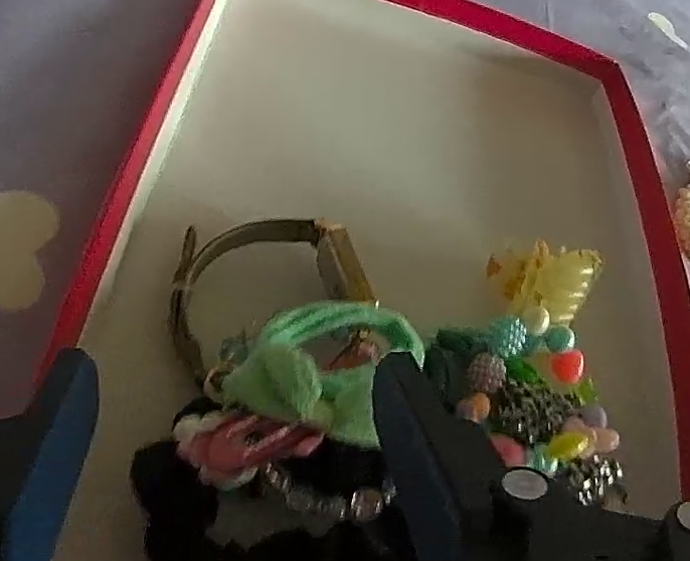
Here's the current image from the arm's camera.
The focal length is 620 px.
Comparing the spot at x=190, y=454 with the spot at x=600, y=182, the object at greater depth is the spot at x=600, y=182.
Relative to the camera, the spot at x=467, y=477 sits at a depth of 8.7 cm.
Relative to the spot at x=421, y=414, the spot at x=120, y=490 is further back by 4.7 cm.
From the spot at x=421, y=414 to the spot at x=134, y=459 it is 7.8 cm.
